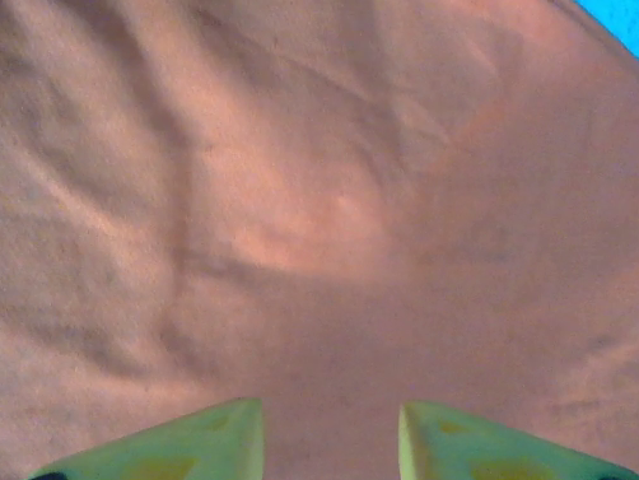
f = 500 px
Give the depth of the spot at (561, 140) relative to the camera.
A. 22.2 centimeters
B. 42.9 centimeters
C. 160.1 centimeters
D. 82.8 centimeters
A.
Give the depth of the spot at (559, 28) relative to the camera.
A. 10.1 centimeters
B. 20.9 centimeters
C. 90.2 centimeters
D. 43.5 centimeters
B.
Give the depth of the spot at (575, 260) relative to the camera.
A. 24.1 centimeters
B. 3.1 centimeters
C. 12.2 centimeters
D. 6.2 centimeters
A.
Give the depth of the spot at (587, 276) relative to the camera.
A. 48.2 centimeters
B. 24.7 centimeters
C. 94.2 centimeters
B.
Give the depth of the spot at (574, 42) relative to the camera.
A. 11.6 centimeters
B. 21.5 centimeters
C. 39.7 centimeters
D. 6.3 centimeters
B.
